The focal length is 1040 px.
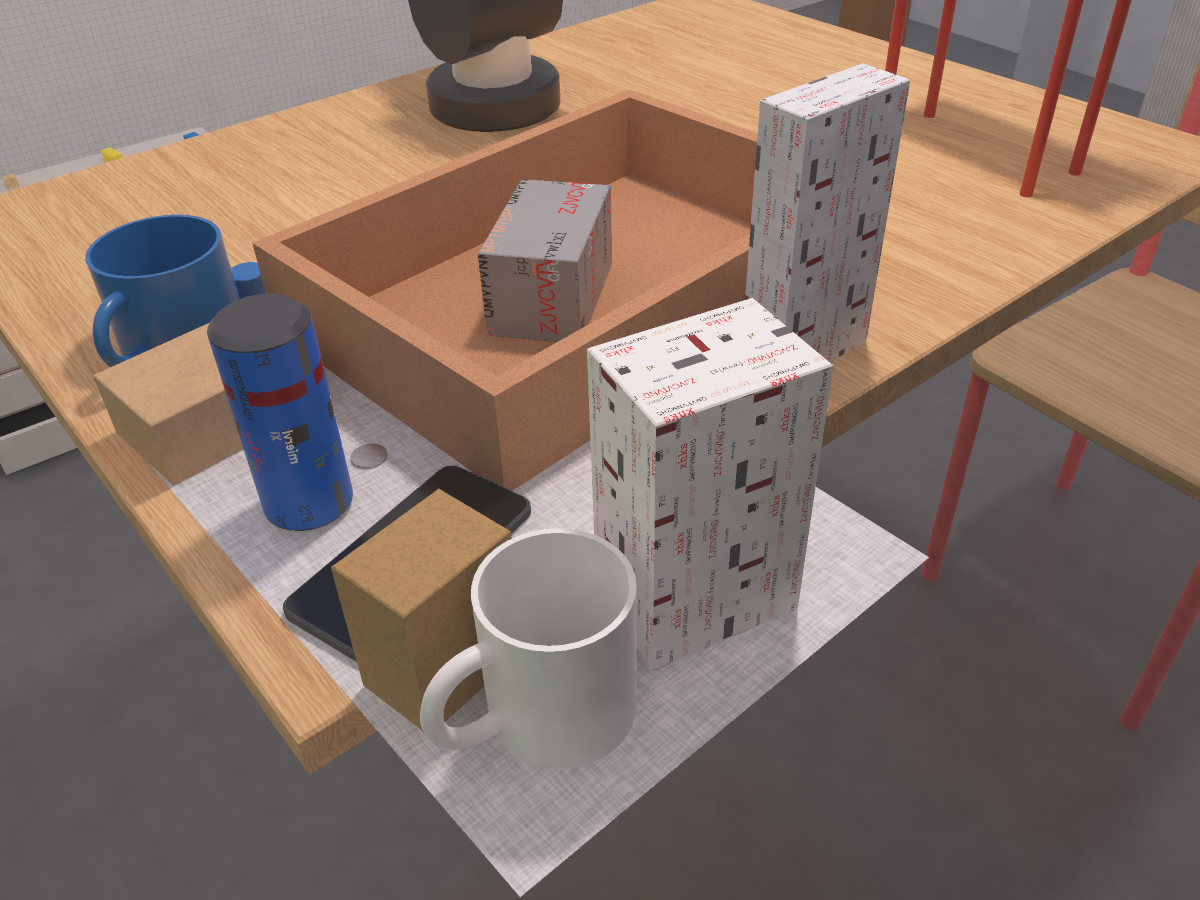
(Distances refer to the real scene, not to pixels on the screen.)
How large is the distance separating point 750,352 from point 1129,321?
1.325 metres

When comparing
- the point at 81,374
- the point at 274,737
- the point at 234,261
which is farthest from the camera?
the point at 274,737

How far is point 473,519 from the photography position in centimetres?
48.7

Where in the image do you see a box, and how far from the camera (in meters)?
(824,203), 0.630 meters

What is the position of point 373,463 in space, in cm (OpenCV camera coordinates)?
(-14.2, 0.8, 65.2)

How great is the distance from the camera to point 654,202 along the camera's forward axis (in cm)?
91.3

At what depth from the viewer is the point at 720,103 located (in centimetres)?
109.0

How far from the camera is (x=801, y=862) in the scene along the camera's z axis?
4.591 feet

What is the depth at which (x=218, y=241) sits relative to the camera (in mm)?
722

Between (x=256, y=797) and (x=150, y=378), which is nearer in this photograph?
(x=150, y=378)

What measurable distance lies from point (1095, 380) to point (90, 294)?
1.260m

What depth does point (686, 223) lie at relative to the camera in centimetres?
88.2

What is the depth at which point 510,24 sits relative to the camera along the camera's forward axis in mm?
1002

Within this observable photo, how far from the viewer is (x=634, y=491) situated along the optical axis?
1.536ft

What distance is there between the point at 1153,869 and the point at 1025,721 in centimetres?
25.4

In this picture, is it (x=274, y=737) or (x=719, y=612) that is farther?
(x=274, y=737)

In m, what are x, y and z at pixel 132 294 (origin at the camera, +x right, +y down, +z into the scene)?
(-0.313, -0.104, 0.694)

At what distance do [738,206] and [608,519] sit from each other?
1.488ft
